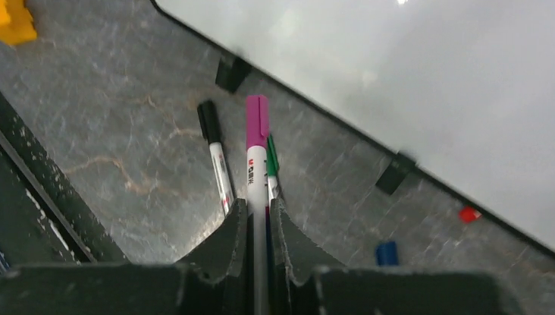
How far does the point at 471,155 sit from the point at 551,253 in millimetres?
71

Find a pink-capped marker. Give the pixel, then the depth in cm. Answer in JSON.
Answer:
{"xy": [256, 121], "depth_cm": 17.8}

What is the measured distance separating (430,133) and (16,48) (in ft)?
1.406

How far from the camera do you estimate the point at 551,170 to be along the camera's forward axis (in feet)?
0.576

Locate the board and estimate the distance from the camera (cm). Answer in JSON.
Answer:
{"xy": [437, 83], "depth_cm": 18.9}

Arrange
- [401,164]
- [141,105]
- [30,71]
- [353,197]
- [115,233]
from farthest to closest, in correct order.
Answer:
1. [30,71]
2. [141,105]
3. [115,233]
4. [353,197]
5. [401,164]

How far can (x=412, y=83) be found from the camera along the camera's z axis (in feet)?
0.648

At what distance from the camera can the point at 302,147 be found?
0.264 metres

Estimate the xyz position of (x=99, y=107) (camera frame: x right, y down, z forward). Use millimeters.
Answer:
(-175, -49, 315)

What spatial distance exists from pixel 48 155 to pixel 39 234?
0.077 metres

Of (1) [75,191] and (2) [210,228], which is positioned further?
(1) [75,191]

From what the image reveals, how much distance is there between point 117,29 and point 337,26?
0.788 feet

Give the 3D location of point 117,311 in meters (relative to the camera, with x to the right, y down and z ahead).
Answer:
(-0.015, 0.015, 0.030)

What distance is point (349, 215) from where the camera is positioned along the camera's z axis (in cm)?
24.6

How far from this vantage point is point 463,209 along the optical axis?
22.8 cm

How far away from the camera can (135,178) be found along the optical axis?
0.952 feet

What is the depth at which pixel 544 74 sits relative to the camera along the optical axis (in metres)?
0.162

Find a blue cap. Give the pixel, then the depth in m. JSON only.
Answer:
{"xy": [386, 253], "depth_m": 0.227}

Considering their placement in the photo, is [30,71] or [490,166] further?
[30,71]

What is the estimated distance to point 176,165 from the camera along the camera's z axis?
284mm
